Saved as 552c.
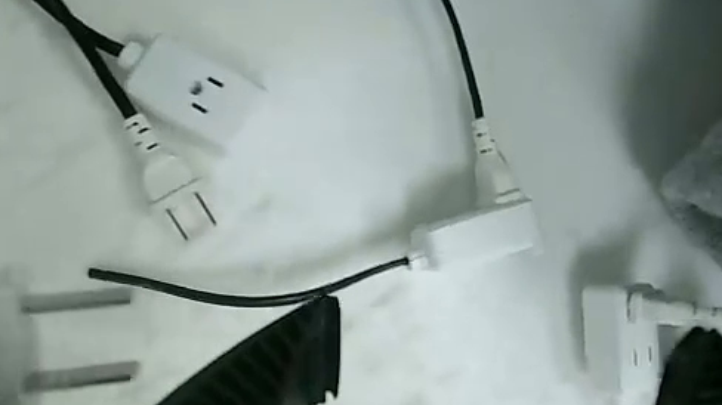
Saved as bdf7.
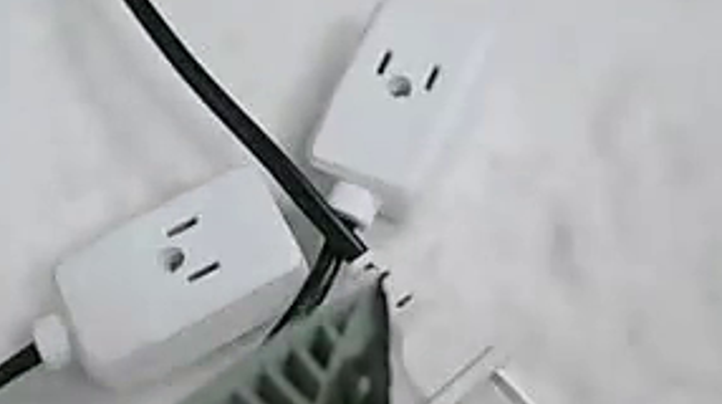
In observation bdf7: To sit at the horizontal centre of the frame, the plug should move right.
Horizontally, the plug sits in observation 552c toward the left.
